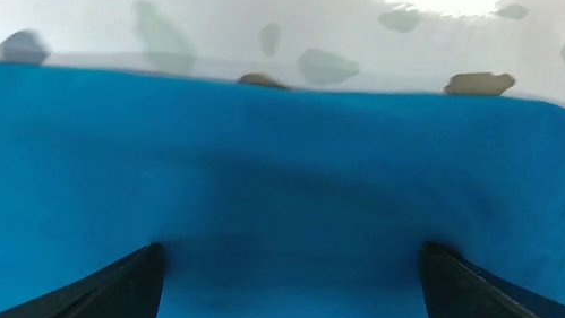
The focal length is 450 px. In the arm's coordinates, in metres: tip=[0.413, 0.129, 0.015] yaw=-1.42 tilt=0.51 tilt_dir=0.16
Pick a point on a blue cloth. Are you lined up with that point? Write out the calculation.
Blue cloth: pixel (292, 204)
Going straight down, the gripper lands at: (291, 256)
Error right in the image ≈ 0.000 m
Error up in the image ≈ 0.019 m
Image right, in the arm's axes = (cos(yaw), sin(yaw)) = (cos(-1.42), sin(-1.42)) = (0.150, -0.989)
Image up, in the arm's axes = (-sin(yaw), cos(yaw)) = (0.989, 0.150)
Move = error right × image right + error up × image up = 0.000 × (0.150, -0.989) + 0.019 × (0.989, 0.150) = (0.019, 0.003) m
New position = tip + move = (0.413, 0.129) + (0.019, 0.003) = (0.432, 0.132) m
Distance to move = √(0.019² + 0.003²) = 0.019 m
Lined up (within 0.02 m)? 0.019 < 0.02, so yes
